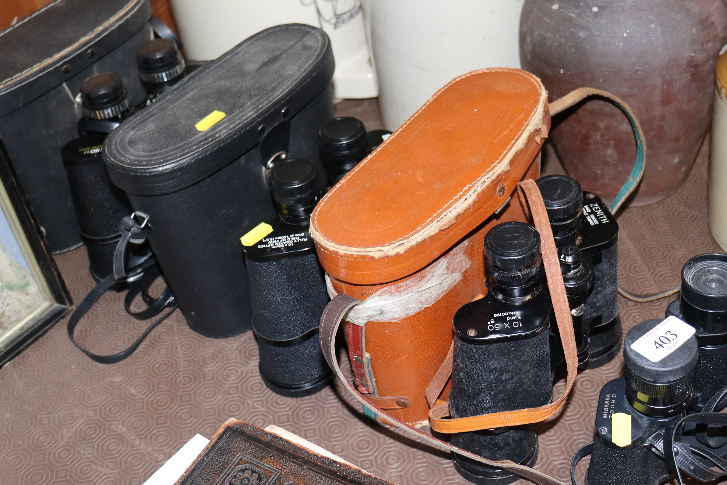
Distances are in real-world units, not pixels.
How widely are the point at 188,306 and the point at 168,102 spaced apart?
0.79 feet

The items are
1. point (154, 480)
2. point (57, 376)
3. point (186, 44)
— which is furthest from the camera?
point (186, 44)

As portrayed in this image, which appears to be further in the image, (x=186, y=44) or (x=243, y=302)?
(x=186, y=44)

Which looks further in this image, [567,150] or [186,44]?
[186,44]

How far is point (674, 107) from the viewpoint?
102 centimetres

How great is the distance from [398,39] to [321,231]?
46cm

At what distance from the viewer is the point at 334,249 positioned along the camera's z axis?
77 centimetres

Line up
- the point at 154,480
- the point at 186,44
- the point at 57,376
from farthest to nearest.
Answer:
1. the point at 186,44
2. the point at 57,376
3. the point at 154,480

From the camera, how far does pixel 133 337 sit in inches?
44.0

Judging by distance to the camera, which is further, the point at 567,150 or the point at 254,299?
the point at 567,150

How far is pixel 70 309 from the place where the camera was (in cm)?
114

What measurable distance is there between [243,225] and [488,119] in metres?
0.30

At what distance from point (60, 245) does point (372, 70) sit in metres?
0.53

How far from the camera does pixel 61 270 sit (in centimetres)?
122

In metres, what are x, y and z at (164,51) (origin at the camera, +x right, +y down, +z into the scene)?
(-0.24, -0.23, 1.09)

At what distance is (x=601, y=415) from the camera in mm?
764

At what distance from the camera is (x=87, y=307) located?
1.06 m

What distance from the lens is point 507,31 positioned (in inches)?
44.9

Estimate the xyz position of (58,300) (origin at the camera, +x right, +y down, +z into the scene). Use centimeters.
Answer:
(-39, 7, 113)

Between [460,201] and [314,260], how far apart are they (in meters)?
0.20

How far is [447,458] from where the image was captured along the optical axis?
36.1 inches

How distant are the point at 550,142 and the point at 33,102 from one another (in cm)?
66

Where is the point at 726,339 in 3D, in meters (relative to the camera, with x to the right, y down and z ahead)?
(0.33, 0.09, 0.79)
